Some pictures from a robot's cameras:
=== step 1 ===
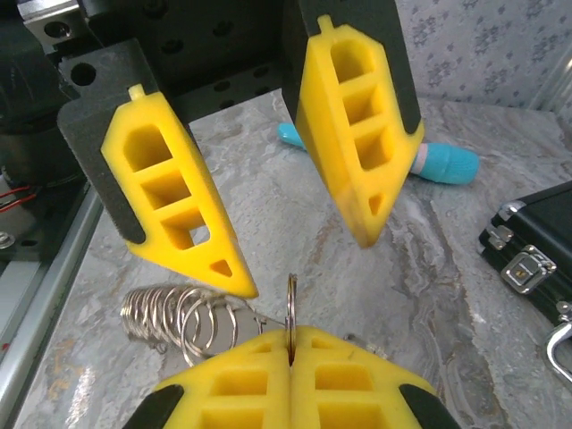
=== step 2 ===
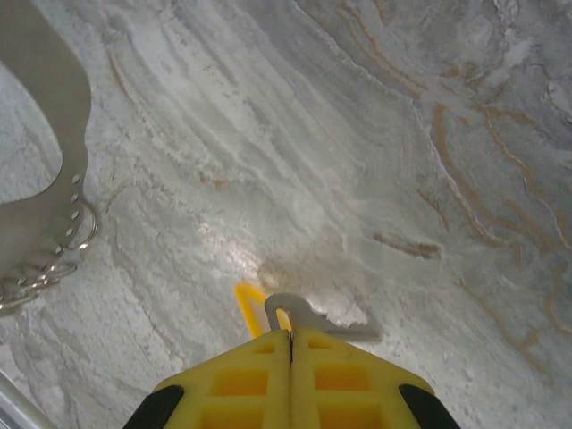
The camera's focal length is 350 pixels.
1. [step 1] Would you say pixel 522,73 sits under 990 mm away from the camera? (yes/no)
yes
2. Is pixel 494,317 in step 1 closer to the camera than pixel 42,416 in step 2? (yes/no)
no
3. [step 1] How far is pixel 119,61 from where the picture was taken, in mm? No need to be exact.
approximately 88 mm
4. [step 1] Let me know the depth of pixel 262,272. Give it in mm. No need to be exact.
approximately 288 mm
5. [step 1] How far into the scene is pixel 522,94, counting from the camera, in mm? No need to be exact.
approximately 672 mm
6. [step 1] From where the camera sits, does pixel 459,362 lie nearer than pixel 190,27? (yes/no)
no
